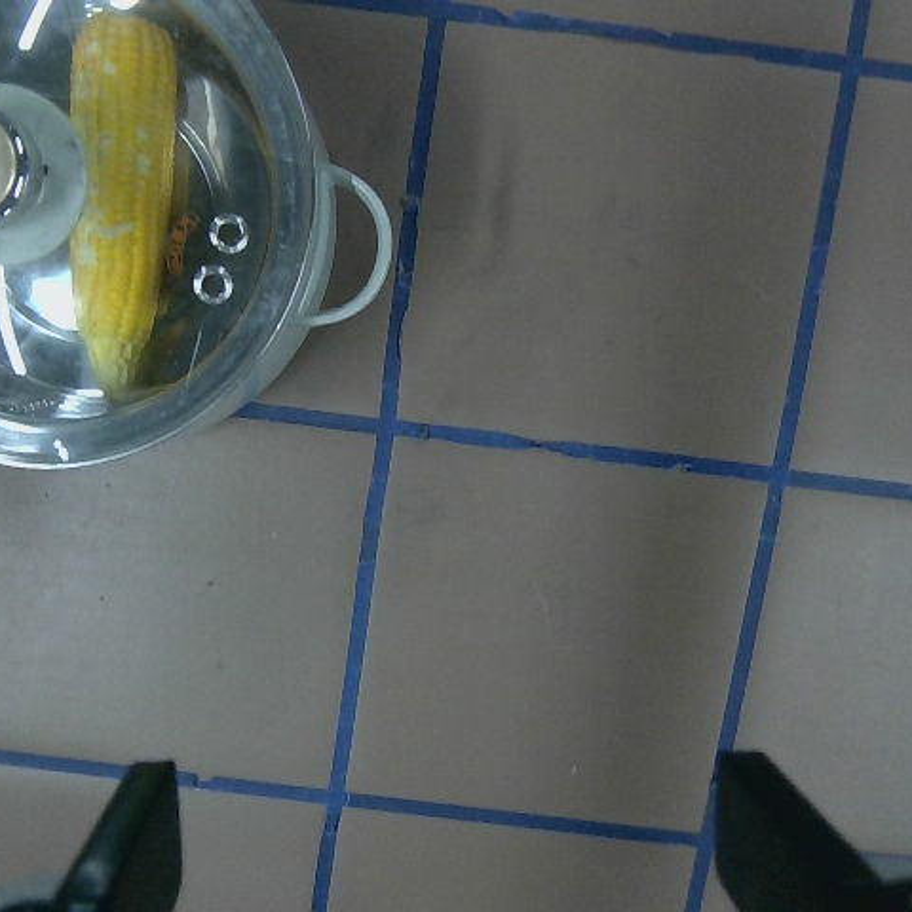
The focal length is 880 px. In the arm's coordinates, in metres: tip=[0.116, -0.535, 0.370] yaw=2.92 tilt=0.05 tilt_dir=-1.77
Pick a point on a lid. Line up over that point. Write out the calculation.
Lid: at (40, 204)
Where the gripper would land: (399, 513)
Offset right in the image ≈ -0.139 m
Offset up in the image ≈ 0.146 m
Image right, in the arm's axes = (cos(yaw), sin(yaw)) = (cos(2.92), sin(2.92)) = (-0.976, 0.220)
Image up, in the arm's axes = (-sin(yaw), cos(yaw)) = (-0.220, -0.976)
Move = offset right × image right + offset up × image up = -0.139 × (-0.976, 0.220) + 0.146 × (-0.220, -0.976) = (0.104, -0.173) m
Target = tip + move = (0.116, -0.535) + (0.104, -0.173) = (0.220, -0.708) m
Length of the move = √(0.104² + (-0.173)²) = 0.202 m
Lined up before moving (within 0.02 m)? 0.202 ≥ 0.02, so no
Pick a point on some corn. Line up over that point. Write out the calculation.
Corn: at (126, 61)
Where the gripper would land: (399, 513)
Offset right in the image ≈ -0.124 m
Offset up in the image ≈ 0.225 m
Image right, in the arm's axes = (cos(yaw), sin(yaw)) = (cos(2.92), sin(2.92)) = (-0.976, 0.220)
Image up, in the arm's axes = (-sin(yaw), cos(yaw)) = (-0.220, -0.976)
Move = offset right × image right + offset up × image up = -0.124 × (-0.976, 0.220) + 0.225 × (-0.220, -0.976) = (0.072, -0.247) m
Target = tip + move = (0.116, -0.535) + (0.072, -0.247) = (0.188, -0.782) m
Length of the move = √(0.072² + (-0.247)²) = 0.257 m
Lined up before moving (within 0.02 m)? 0.257 ≥ 0.02, so no
